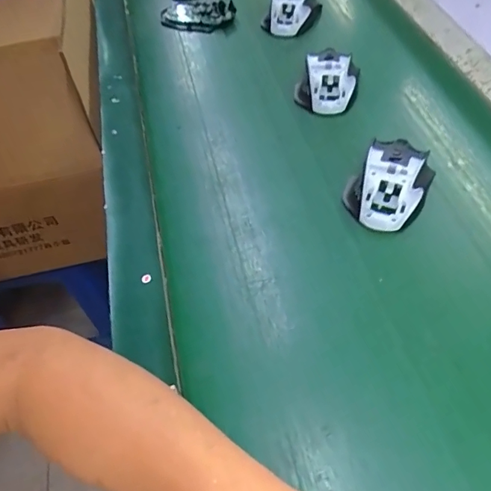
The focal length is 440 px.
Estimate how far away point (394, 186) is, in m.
0.420
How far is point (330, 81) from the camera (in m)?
0.525
